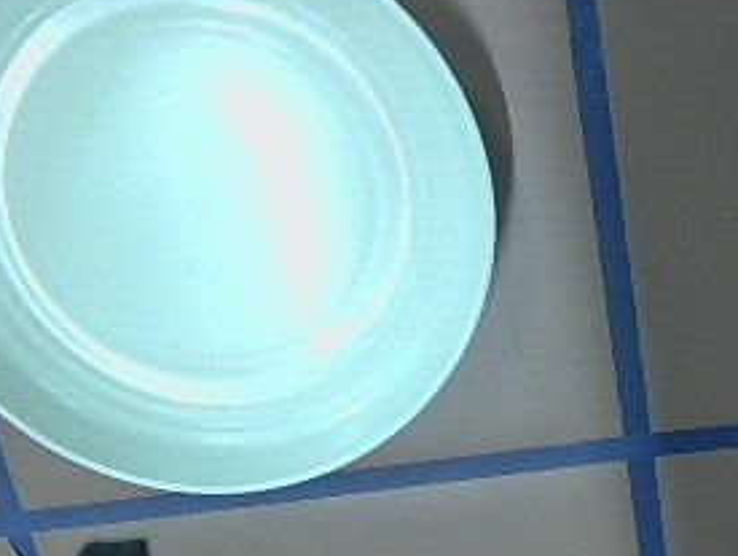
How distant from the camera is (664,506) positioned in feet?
1.486

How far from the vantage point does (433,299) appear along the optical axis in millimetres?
412

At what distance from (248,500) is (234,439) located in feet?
0.127

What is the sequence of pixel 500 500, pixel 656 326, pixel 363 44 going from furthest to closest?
pixel 500 500 → pixel 656 326 → pixel 363 44

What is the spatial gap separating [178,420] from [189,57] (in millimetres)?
129

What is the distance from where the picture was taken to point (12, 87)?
16.12 inches

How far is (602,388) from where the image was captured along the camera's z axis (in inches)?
17.21

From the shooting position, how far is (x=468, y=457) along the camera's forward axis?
0.454m

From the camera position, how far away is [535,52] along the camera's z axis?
1.296 feet

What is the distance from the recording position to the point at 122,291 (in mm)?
435

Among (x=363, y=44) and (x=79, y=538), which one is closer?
(x=363, y=44)

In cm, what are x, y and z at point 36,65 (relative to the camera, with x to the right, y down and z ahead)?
(-10.6, -6.8, 40.6)

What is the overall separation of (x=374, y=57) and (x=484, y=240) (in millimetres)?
67

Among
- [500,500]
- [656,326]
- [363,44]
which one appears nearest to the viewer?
[363,44]

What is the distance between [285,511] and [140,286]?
0.104m

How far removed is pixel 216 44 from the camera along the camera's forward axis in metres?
0.398

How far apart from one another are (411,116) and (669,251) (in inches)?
3.90

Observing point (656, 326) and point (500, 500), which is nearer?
point (656, 326)

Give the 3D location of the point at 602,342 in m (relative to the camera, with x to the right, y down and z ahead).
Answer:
(0.081, 0.022, 0.431)

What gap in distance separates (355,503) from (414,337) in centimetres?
8.3

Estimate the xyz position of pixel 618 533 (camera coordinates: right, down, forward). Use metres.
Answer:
(0.092, 0.094, 0.459)

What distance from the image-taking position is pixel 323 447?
43.4 cm

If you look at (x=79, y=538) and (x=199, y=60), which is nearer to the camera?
(x=199, y=60)
